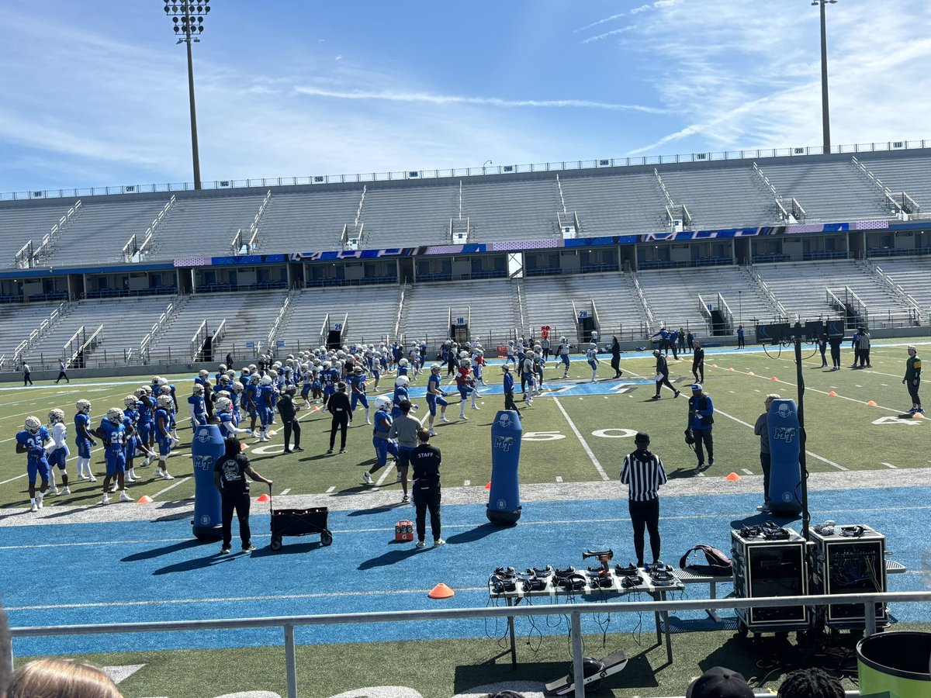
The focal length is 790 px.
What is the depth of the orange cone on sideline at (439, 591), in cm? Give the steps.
Endpoints: (428, 593), (454, 592)
Real size ≈ 28.0 cm
Apparent size = √((454 − 428)² + (593 − 592)²) = 26 px
Depth = focal length × real size / apparent size = 790 × 28.0 / 26 = 850.8 cm
